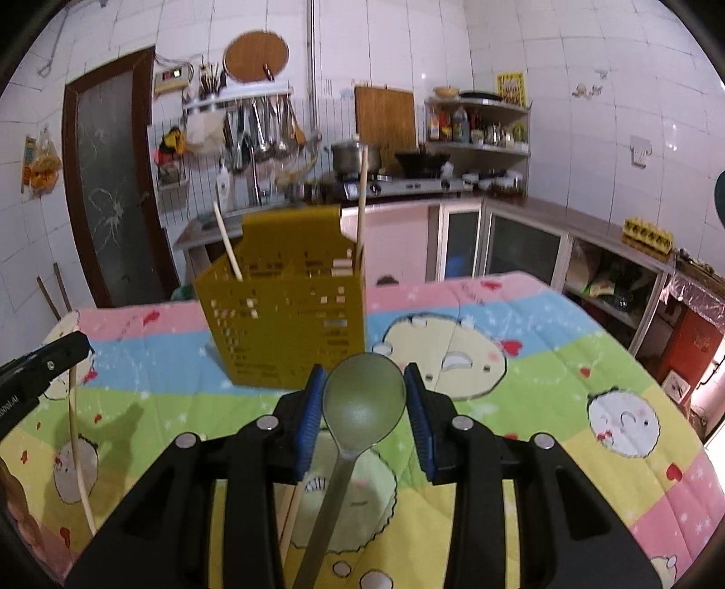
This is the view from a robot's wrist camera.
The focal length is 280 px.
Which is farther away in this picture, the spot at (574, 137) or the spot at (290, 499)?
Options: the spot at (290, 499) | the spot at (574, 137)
the spot at (574, 137)
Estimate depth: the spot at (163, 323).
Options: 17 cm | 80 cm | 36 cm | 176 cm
36 cm
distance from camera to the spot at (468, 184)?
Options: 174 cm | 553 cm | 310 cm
174 cm
